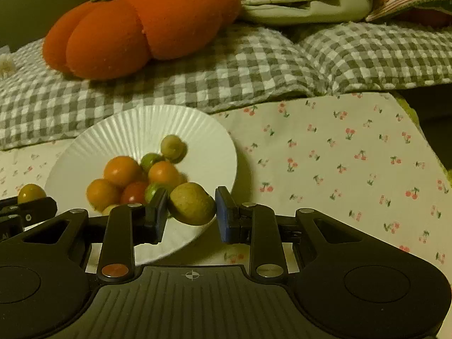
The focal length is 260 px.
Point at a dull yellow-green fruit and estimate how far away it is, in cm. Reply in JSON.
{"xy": [192, 203], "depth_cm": 12.7}
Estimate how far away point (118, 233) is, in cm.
7.5
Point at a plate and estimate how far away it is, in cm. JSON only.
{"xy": [129, 126], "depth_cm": 33.0}
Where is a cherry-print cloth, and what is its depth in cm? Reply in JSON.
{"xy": [352, 154], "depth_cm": 25.7}
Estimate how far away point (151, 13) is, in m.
0.334
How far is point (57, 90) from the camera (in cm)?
40.2
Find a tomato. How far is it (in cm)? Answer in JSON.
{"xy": [31, 192], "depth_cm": 17.7}
